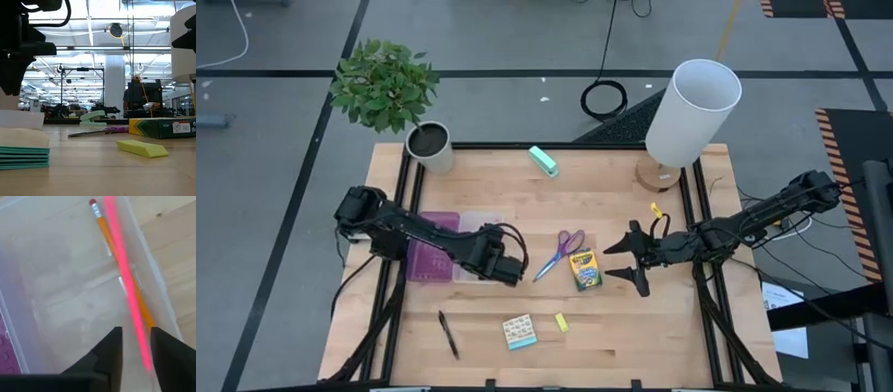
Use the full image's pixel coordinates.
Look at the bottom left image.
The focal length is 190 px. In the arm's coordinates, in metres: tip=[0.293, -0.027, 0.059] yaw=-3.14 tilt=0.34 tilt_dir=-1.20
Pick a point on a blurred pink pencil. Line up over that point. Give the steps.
Blurred pink pencil: pixel (127, 283)
Going straight down, the gripper lands at: (140, 320)
Gap right in the picture ≈ -0.013 m
Gap up in the picture ≈ 0.036 m
Picture right, in the arm's axes = (cos(yaw), sin(yaw)) = (cos(-3.14), sin(-3.14)) = (-1.000, -0.002)
Picture up, in the arm's axes = (-sin(yaw), cos(yaw)) = (0.002, -1.000)
Move = gap right * picture right + gap up * picture up = -0.013 * (-1.000, -0.002) + 0.036 * (0.002, -1.000) = (0.013, -0.036) m
Target = tip + move = (0.293, -0.027) + (0.013, -0.036) = (0.306, -0.063) m
Length of the move = sqrt(0.013^2 + (-0.036)^2) = 0.038 m
Lined up to begin with (within 0.02 m)? 0.038 >= 0.02, so no
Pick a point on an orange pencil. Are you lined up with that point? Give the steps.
Orange pencil: pixel (102, 231)
Going straight down, the gripper lands at: (140, 320)
Gap right in the picture ≈ -0.037 m
Gap up in the picture ≈ 0.087 m
Picture right, in the arm's axes = (cos(yaw), sin(yaw)) = (cos(-3.14), sin(-3.14)) = (-1.000, -0.002)
Picture up, in the arm's axes = (-sin(yaw), cos(yaw)) = (0.002, -1.000)
Move = gap right * picture right + gap up * picture up = -0.037 * (-1.000, -0.002) + 0.087 * (0.002, -1.000) = (0.037, -0.087) m
Target = tip + move = (0.293, -0.027) + (0.037, -0.087) = (0.330, -0.114) m
Length of the move = sqrt(0.037^2 + (-0.087)^2) = 0.095 m
Lined up (within 0.02 m)? 0.095 >= 0.02, so no
